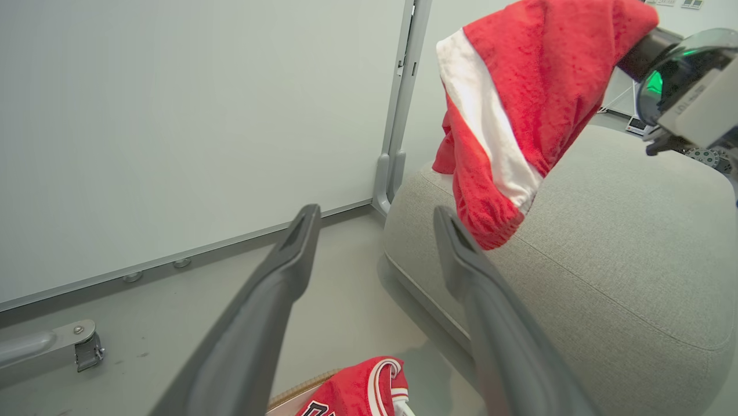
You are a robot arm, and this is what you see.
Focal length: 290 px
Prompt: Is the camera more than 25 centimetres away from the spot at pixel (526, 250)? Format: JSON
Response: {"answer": true}

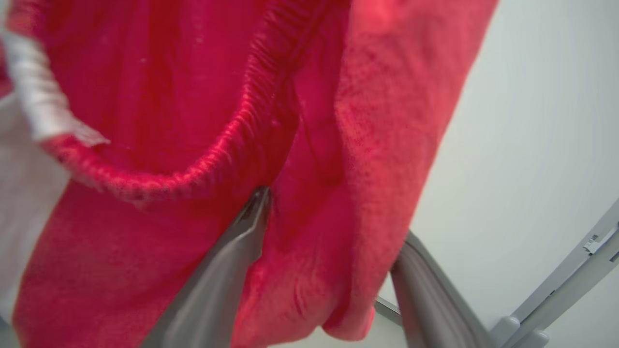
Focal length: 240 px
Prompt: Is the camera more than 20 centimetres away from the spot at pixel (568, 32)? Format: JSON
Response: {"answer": true}

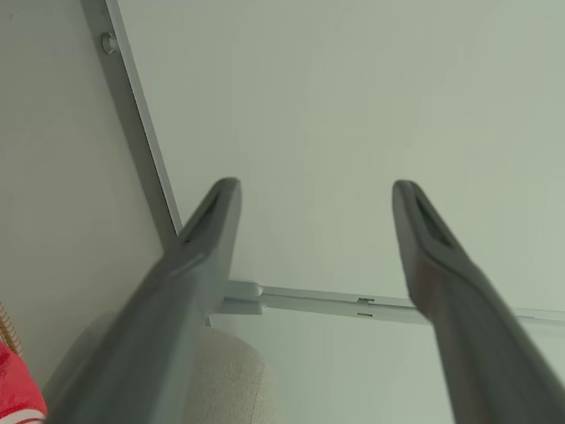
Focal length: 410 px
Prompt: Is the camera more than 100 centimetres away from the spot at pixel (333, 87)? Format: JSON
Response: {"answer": false}

